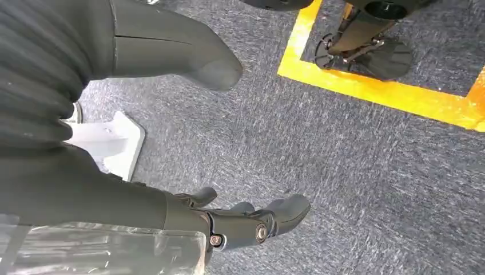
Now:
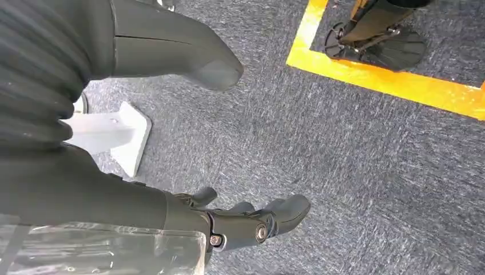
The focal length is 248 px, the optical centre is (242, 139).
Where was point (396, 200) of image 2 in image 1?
[388, 209]
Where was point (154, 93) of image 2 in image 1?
[147, 102]
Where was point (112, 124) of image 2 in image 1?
[106, 134]
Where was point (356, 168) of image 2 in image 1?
[347, 177]
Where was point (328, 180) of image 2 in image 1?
[320, 189]
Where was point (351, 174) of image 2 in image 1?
[343, 183]
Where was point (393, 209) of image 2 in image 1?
[384, 219]
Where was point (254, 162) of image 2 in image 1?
[246, 172]
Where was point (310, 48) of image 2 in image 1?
[301, 59]
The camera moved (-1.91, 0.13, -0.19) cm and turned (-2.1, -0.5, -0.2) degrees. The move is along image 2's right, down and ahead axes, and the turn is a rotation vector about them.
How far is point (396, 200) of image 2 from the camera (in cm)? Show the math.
In image 1: (388, 209)
Lens distortion: small
With the camera's turn undone = (388, 209) rotated by (2.1, 0.5, 0.2) degrees = (389, 200)
Shift in x = 389 - 396 = -7 px, too small to triangulate
Depth ≈ 59.7 cm
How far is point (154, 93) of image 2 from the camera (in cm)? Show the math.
In image 1: (147, 102)
Lens distortion: small
With the camera's turn undone = (147, 102) rotated by (2.1, 0.5, 0.2) degrees = (149, 92)
Shift in x = 149 - 154 = -5 px, too small to triangulate
Depth ≈ 118.7 cm
